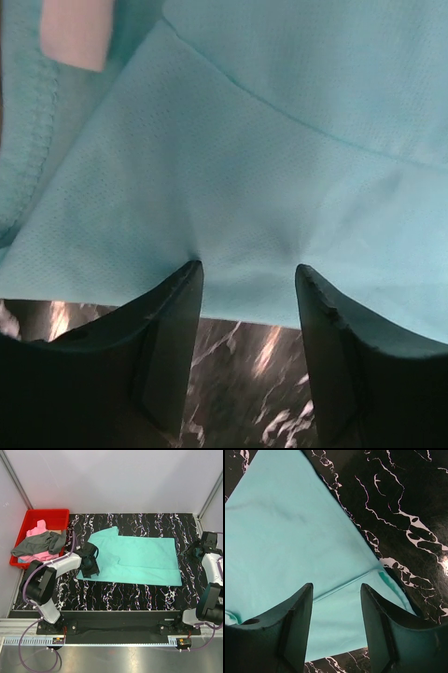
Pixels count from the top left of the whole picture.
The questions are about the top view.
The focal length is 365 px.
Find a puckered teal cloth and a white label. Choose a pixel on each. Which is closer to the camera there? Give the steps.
Puckered teal cloth: pixel (344, 140), depth ≈ 13.3 cm
White label: pixel (75, 32), depth ≈ 9.9 cm
Compare the depths: 9.9 < 13.3
Closer: white label
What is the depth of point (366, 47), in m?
0.116
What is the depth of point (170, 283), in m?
0.117
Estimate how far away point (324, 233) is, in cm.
15.2
